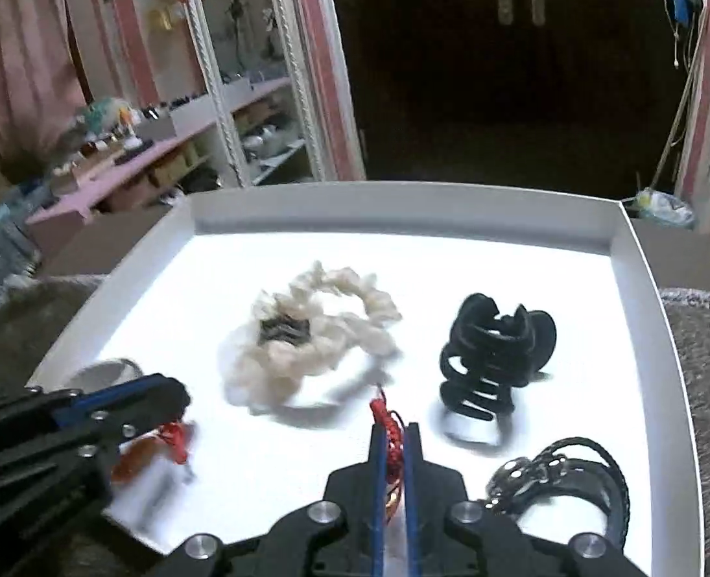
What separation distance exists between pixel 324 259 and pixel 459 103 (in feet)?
4.850

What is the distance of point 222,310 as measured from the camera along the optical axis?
24.1 cm

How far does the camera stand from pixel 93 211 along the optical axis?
102.9 centimetres

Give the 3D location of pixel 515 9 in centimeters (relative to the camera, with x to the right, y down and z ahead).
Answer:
(55.0, -105.9, 112.5)

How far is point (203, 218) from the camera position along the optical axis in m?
0.319

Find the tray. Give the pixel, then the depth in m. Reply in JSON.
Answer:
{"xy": [403, 194], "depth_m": 0.257}

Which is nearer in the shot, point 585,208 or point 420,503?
point 420,503

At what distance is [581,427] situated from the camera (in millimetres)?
140

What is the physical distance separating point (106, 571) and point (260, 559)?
0.459ft

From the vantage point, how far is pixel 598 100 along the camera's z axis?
122.0cm

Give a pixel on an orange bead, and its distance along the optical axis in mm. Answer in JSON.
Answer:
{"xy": [139, 459], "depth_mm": 162}

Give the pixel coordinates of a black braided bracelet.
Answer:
[572,482]

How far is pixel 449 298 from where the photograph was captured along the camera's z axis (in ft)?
0.700

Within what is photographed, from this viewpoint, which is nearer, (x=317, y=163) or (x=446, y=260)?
(x=446, y=260)

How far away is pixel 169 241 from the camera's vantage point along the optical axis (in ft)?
0.968

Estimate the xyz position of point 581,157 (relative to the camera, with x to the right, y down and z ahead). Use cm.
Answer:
(91.5, -57.2, 140.0)

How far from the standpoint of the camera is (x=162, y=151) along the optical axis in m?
1.224

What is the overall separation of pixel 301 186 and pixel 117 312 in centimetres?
16.0

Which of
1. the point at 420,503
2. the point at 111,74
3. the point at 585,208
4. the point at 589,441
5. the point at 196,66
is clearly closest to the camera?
the point at 420,503

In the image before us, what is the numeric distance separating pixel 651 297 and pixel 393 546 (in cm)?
15.8
